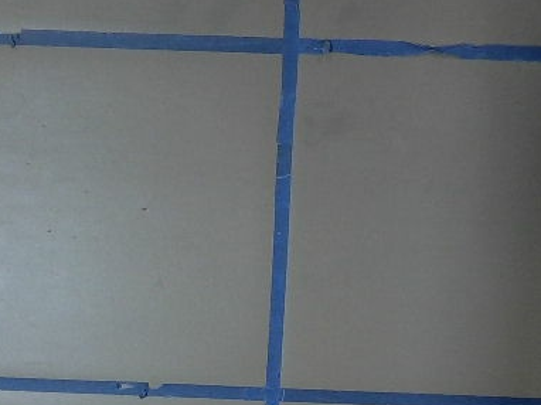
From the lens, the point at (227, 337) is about 45.8 cm away.
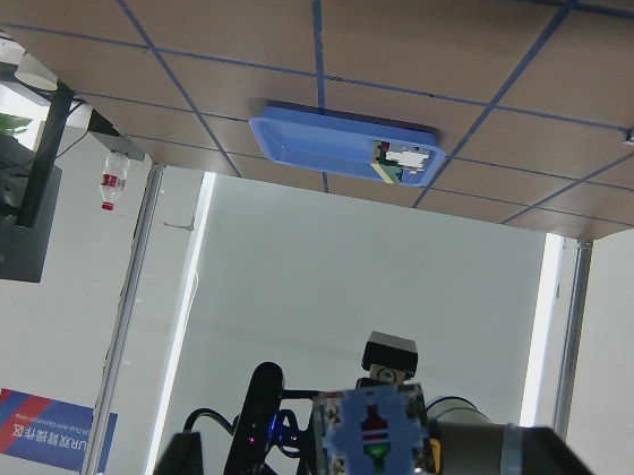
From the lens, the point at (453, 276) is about 245.1 cm away.
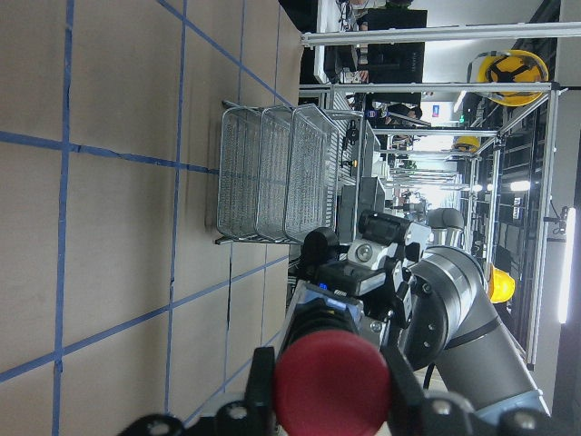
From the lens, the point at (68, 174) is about 48.5 cm away.
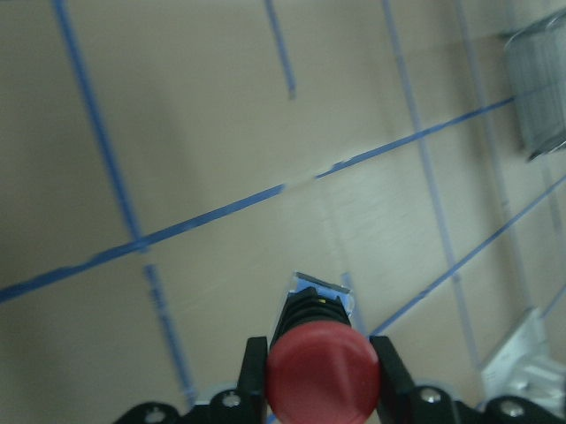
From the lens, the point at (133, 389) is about 37.8 cm away.
